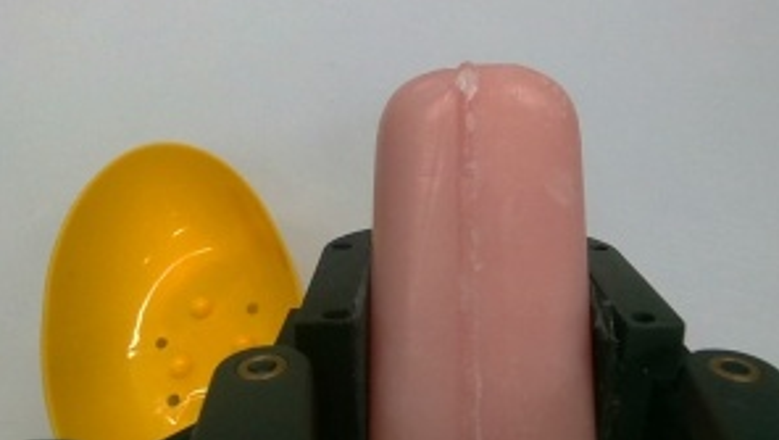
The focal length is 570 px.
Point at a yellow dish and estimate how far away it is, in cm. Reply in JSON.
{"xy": [172, 285], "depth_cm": 19.4}
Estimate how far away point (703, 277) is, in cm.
23.4
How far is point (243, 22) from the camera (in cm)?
27.6
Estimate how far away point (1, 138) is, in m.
0.24
